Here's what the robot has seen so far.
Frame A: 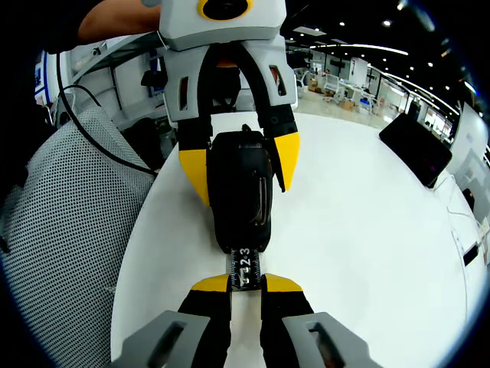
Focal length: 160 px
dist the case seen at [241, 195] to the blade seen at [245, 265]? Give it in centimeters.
about 5.7 centimetres

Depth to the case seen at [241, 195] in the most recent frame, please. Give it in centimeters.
about 10.8 centimetres

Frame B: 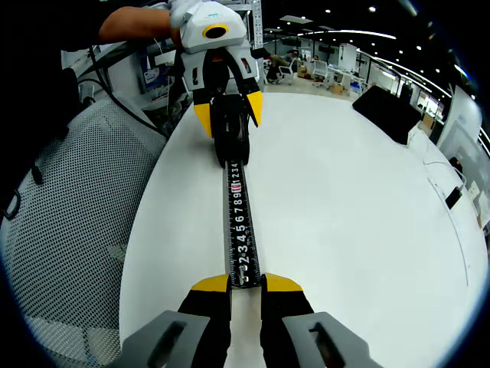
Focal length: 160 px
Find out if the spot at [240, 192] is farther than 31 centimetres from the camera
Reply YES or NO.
NO

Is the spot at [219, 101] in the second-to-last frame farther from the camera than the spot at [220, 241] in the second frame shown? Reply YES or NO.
YES

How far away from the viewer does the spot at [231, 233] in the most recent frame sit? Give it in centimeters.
about 14.2 centimetres

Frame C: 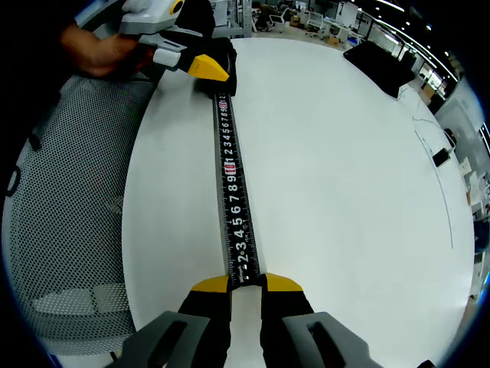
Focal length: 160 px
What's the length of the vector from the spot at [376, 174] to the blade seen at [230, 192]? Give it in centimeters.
about 18.6 centimetres

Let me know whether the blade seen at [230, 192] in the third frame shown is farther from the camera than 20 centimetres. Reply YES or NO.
NO

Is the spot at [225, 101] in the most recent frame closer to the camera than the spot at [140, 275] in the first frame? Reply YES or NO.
NO

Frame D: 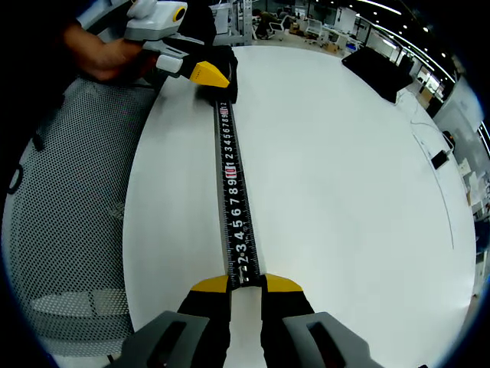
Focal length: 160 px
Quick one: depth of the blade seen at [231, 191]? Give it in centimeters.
about 13.4 centimetres

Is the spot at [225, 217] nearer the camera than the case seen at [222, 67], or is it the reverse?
the spot at [225, 217]

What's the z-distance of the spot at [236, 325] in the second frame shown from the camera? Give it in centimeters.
about 9.9 centimetres

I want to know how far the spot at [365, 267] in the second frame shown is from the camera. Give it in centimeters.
about 11.9 centimetres

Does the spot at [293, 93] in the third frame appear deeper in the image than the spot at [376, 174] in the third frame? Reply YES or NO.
YES

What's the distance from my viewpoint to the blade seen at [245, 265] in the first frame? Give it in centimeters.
about 12.1 centimetres

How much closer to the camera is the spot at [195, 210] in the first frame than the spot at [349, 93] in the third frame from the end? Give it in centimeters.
270.7 centimetres

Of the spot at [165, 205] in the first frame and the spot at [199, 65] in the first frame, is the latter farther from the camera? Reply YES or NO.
NO

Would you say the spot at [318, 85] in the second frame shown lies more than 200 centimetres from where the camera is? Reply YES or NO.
YES

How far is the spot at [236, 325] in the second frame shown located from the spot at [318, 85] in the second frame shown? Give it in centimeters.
about 438.0 centimetres

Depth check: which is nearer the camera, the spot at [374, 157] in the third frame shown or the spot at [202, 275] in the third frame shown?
the spot at [202, 275] in the third frame shown

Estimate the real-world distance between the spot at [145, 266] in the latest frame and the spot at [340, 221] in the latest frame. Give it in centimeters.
about 20.3 centimetres

